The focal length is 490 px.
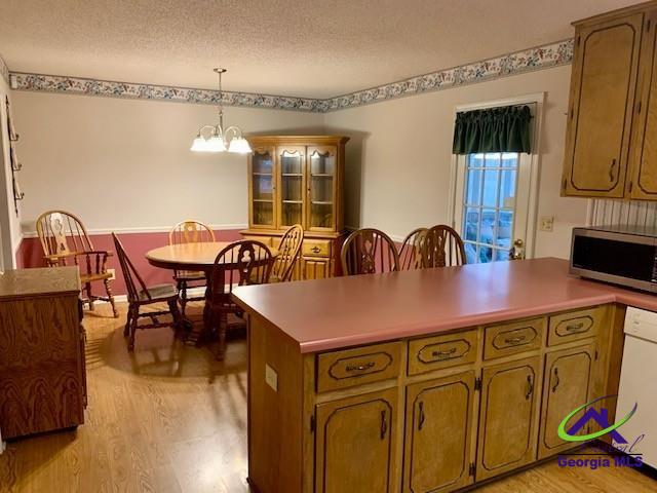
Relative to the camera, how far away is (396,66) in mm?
3953

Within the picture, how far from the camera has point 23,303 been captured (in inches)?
94.2

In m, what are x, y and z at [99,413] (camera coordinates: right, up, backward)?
(-1.31, -0.96, -2.83)

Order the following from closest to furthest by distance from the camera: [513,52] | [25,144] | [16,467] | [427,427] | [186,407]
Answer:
[427,427] → [16,467] → [186,407] → [513,52] → [25,144]

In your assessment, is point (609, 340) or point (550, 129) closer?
point (609, 340)

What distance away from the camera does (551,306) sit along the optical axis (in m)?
2.15

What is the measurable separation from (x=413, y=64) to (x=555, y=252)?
1.79 metres

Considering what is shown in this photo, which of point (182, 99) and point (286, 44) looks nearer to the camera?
point (286, 44)

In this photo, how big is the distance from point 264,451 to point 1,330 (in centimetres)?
142

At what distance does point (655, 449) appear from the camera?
226cm

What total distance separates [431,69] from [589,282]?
2.27 meters

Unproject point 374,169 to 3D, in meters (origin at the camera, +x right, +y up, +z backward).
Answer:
(0.48, 0.80, -5.16)

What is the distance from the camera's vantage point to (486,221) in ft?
12.7

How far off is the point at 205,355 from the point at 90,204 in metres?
2.31

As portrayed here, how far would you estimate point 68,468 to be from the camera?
7.55 feet

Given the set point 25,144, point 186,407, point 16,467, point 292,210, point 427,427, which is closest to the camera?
point 427,427

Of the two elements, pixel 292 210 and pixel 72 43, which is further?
pixel 292 210

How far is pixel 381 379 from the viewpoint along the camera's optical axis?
178cm

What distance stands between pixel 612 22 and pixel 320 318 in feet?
7.27

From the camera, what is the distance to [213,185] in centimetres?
554

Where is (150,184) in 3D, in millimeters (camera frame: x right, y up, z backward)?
(-1883, 656, -5227)

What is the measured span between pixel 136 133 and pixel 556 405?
4550mm

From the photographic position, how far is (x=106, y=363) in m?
3.57
